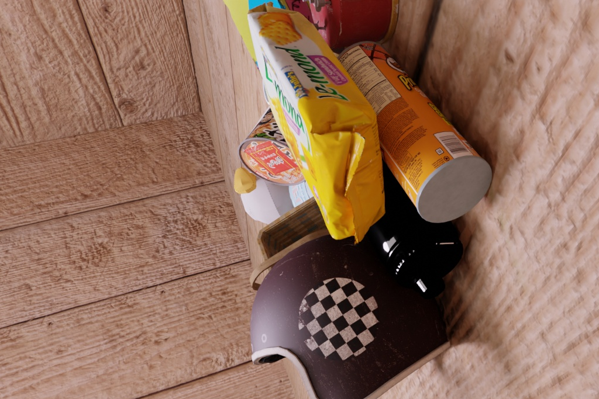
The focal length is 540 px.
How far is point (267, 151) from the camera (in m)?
0.868
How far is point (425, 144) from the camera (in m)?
0.504
